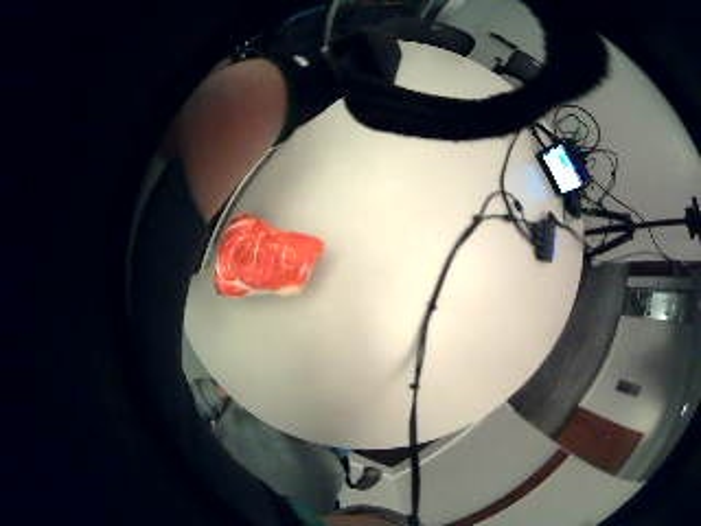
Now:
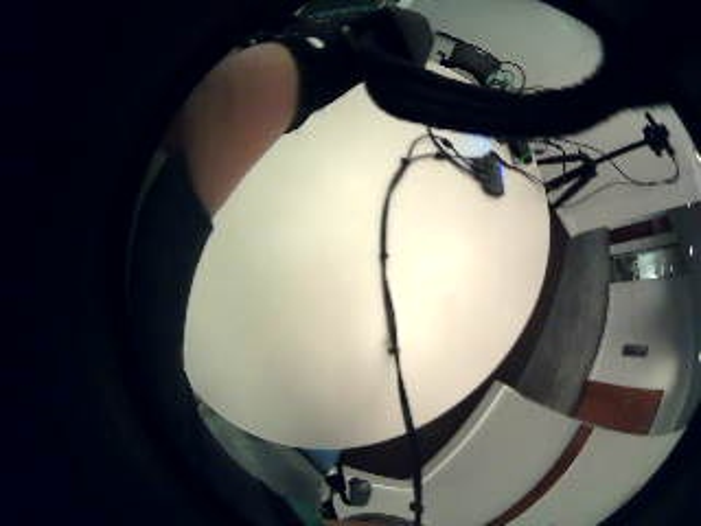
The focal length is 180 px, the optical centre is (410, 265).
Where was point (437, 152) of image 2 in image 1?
[506, 213]
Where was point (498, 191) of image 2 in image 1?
[547, 257]
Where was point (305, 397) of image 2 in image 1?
[359, 414]
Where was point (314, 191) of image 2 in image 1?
[389, 247]
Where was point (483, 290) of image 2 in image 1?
[513, 345]
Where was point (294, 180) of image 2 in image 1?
[366, 229]
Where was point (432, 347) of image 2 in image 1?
[466, 384]
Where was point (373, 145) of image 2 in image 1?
[449, 197]
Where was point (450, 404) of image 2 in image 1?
[466, 422]
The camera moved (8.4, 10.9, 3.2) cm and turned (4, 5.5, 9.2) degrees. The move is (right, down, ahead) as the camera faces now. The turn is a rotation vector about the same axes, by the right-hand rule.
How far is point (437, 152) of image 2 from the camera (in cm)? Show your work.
Match in image 1: (506, 213)
Lens distortion: too large to triangulate
Depth by eye ≈ 30.1 cm
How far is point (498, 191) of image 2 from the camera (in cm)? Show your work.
Match in image 1: (547, 257)
Lens distortion: too large to triangulate
Depth by eye ≈ 30.2 cm
